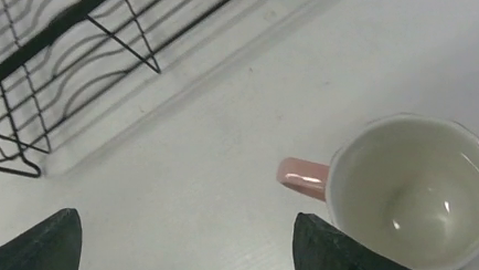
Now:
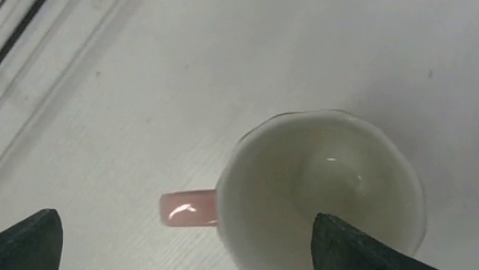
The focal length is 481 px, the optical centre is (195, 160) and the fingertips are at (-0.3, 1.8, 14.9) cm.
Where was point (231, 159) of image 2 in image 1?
[341, 149]
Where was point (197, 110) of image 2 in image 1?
[323, 120]
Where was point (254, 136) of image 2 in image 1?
[368, 129]
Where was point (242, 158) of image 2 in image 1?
[351, 152]
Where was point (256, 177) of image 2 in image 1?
[358, 182]
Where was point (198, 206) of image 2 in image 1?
[312, 181]
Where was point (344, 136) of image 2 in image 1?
[451, 167]
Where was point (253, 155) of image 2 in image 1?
[361, 154]
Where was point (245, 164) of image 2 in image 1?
[352, 160]
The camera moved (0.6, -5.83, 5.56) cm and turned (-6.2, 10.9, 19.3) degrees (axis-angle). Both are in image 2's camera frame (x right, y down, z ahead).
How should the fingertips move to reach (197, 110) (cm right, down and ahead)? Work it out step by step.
In image 1: (323, 120)
Lens distortion: small
With the camera's turn undone = (323, 120) rotated by (6.2, -10.9, -19.3) degrees = (203, 45)
Shift in y = 45 - 110 = -65 px
Pixels from centre = 45 - 160 = -115 px
Depth = (focal length * move down - pixels from centre * move ahead) / shift = (481 * (-5.83) - (-115) * 5.56) / (-65) = (-2804.23 - (-639.4)) / (-65) = -2164.83 / (-65) = 33.3 cm
Right of the camera = (x - centre x) * depth / focal length = (197 - 195) * 33.3 / 481 = 0.1 cm
Down from the camera = (y - centre y) * depth / focal length = (110 - 160) * 33.3 / 481 = -3.5 cm
From the fingertips = (right, down, depth) - fingertips = (0.1, -3.5, 33.3) - (-0.3, 1.8, 14.9) = (0.4, -5.3, 18.4) cm
Would the fingertips close on that exact spot? no
